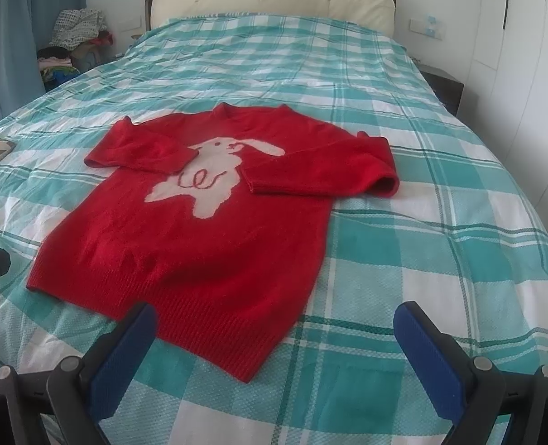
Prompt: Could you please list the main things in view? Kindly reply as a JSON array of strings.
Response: ["bed", "checked bedspread", "sweater", "headboard", "curtain", "pile of clothes", "bedside table", "white cabinet doors", "wall socket", "gripper fingers"]

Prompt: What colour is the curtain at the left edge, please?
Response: The curtain is blue.

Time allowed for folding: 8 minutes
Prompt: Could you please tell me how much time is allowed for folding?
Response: 8 minutes

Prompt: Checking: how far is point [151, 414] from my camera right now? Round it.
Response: Point [151, 414] sits about 0.17 meters away.

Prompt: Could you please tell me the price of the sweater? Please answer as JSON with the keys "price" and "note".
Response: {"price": null, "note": "The price can't be told from the photo."}

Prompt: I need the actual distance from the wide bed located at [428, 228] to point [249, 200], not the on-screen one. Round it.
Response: 0.24 meters

